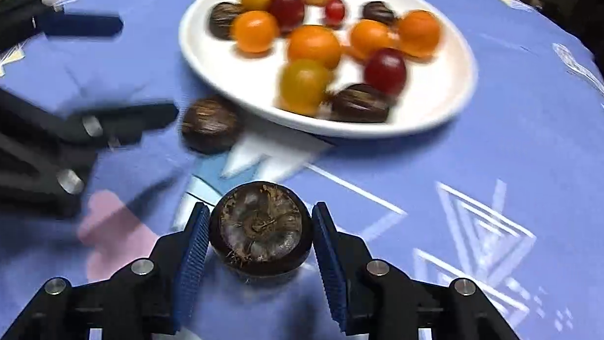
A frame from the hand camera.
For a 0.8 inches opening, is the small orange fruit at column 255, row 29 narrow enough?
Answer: no
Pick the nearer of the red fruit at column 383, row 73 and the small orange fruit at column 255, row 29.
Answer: the red fruit
